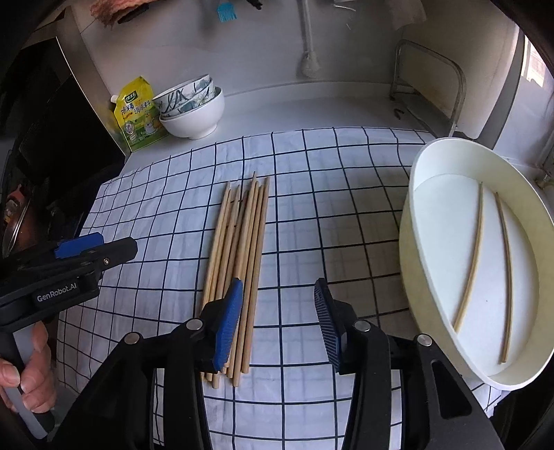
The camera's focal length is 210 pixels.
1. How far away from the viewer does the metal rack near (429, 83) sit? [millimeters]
about 226 millimeters
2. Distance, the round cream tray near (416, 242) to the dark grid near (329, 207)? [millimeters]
about 131 millimeters
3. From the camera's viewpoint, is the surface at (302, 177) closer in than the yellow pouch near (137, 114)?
yes
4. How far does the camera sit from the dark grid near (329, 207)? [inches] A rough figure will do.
about 10 inches
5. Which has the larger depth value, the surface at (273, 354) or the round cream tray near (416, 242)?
the surface at (273, 354)
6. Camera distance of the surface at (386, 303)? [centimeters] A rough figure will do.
about 18 centimeters
